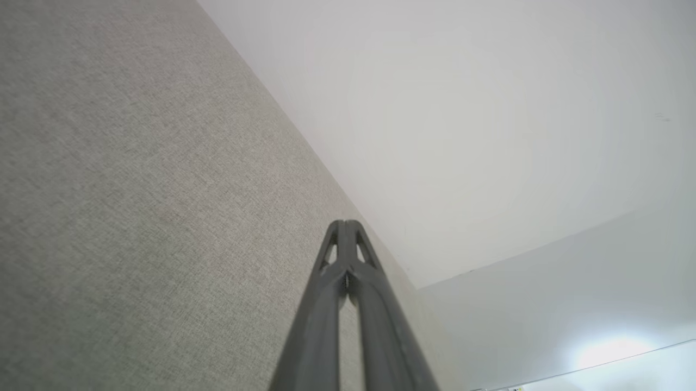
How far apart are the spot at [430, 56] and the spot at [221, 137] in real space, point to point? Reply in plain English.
They're about 42.6cm apart.
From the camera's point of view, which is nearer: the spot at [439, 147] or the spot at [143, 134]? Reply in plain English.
Looks like the spot at [143, 134].
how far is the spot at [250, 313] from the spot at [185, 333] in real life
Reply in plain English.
Straight line: 4.7cm.
